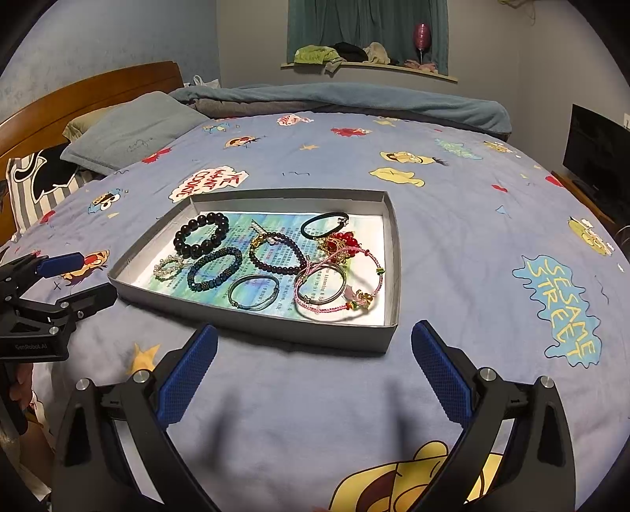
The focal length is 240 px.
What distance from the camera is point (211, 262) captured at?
0.257 meters

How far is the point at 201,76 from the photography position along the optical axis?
1518mm

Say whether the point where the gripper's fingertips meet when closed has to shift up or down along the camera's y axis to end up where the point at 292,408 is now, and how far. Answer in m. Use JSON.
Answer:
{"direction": "down", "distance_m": 0.060}

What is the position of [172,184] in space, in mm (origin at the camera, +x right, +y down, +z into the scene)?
(-306, -162, 452)

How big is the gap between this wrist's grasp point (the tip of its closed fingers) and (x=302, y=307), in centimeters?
7.0

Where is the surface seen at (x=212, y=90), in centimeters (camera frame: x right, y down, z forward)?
(-55.2, -93.8, 103.1)

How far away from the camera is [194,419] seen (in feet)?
0.421

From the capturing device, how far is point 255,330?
170 mm

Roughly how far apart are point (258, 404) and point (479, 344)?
0.172 m

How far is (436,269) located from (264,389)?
0.189m

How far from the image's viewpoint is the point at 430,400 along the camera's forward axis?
12.5 cm

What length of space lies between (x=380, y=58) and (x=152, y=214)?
2.361m

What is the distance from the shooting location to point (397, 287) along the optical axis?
16.3cm

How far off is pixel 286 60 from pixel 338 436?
2.503m

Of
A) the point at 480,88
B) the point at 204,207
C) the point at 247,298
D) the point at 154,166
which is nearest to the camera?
the point at 247,298

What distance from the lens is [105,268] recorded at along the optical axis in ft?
0.855

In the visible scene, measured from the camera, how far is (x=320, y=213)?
30.9 cm

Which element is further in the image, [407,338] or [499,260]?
[499,260]

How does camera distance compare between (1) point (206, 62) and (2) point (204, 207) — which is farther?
(1) point (206, 62)

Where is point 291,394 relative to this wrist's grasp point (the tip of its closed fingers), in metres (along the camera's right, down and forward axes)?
(-0.014, 0.053, 0.013)

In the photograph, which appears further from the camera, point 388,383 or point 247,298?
point 247,298

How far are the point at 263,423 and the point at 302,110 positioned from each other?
1195 mm

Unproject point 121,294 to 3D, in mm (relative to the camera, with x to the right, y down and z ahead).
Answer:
(-212, 40, 206)

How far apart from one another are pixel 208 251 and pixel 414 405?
0.258 m

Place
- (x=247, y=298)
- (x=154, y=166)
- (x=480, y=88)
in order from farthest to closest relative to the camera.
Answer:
(x=480, y=88) → (x=154, y=166) → (x=247, y=298)

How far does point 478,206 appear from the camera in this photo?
1.024ft

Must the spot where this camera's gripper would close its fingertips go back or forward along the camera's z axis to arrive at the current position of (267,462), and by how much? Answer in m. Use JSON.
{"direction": "back", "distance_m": 0.022}
